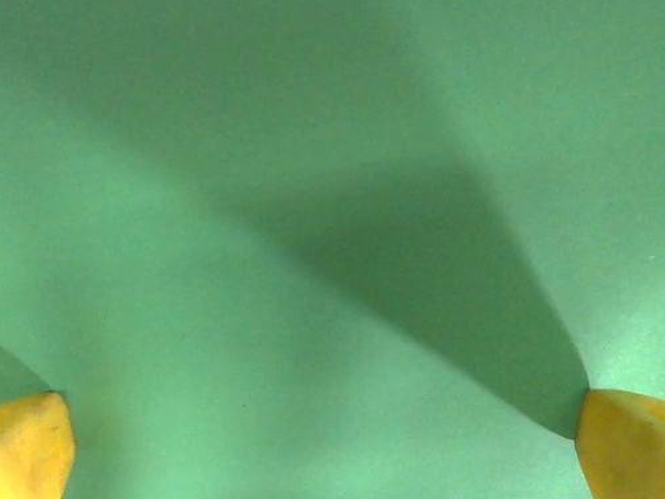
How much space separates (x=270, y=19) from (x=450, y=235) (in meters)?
0.042

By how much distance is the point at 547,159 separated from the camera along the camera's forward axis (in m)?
0.079

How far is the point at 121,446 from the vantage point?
9.8 cm

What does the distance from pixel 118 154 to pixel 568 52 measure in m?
0.067

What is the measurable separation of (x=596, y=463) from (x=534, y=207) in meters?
0.046

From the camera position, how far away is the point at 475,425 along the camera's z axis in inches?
3.82

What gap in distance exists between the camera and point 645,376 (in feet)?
0.308

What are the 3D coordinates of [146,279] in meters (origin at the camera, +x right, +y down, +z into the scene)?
(-0.030, 0.005, 0.085)

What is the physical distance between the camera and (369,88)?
0.074 metres

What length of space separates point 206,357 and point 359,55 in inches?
2.19

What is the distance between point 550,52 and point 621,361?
5.5cm

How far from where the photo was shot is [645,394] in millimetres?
95

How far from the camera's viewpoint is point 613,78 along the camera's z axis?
7.4 centimetres

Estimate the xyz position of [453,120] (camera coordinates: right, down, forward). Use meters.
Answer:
(0.018, -0.019, 0.076)

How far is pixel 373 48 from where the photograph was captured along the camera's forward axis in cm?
7.2

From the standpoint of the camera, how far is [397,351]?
9.1 cm

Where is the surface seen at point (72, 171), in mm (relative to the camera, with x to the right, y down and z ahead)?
(-40, -12, 78)

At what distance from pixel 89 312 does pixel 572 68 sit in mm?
84
